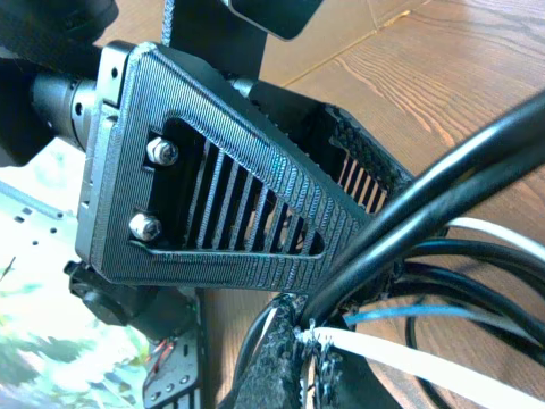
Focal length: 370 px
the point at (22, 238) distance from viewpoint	358 mm
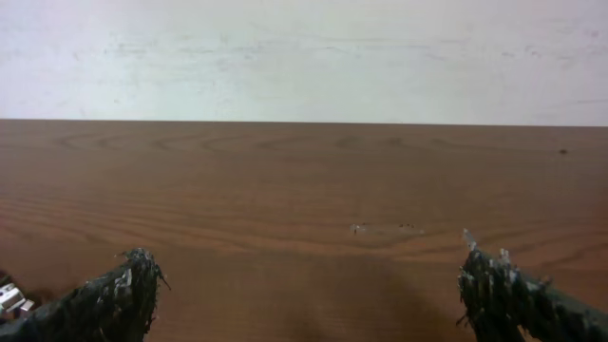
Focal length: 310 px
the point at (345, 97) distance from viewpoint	585 mm
